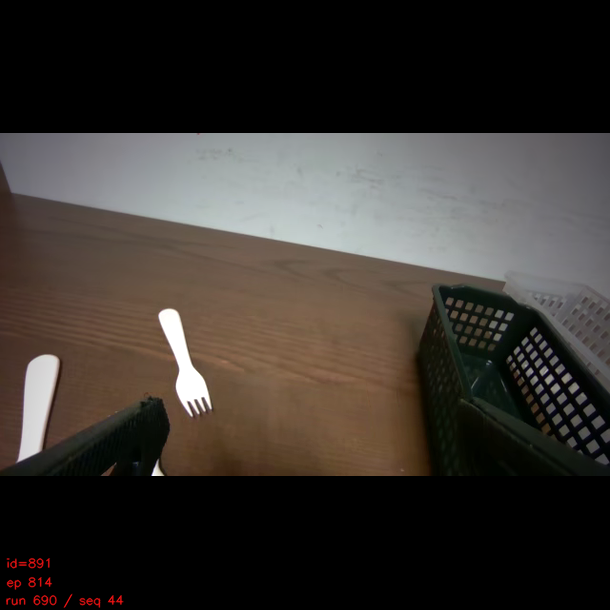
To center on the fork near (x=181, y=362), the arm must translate left.
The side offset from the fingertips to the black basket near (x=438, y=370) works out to 0.120 m right.
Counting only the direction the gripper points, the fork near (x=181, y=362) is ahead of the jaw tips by 0.181 m.
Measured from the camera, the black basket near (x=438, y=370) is 0.280 m away.
